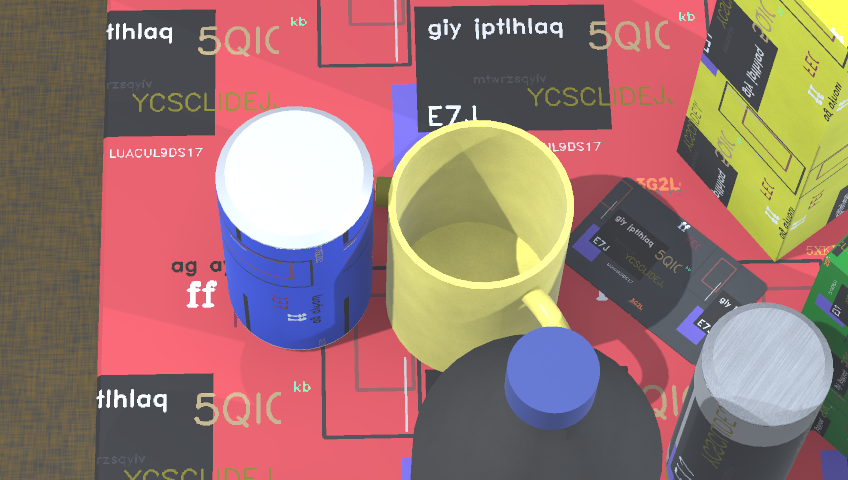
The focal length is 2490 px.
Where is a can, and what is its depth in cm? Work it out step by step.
Location: (751, 396)
Edges: (691, 380), (812, 421)
Size in the image = √((812 − 691)² + (421 − 380)²) = 128 px
Real size ≈ 5.2 cm
Depth = focal length × real size / size in the image = 2490 × 5.2 / 128 = 101.2 cm
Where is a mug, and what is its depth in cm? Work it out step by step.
Location: (475, 232)
Edges: (387, 244), (566, 248)
Size in the image = √((566 − 387)² + (248 − 244)²) = 179 px
Real size ≈ 7.7 cm
Depth = focal length × real size / size in the image = 2490 × 7.7 / 179 = 107.1 cm
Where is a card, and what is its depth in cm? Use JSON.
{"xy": [659, 268], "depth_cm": 115.7}
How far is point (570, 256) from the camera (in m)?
1.158
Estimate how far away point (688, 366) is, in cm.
113.8
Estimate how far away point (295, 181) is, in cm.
103.6
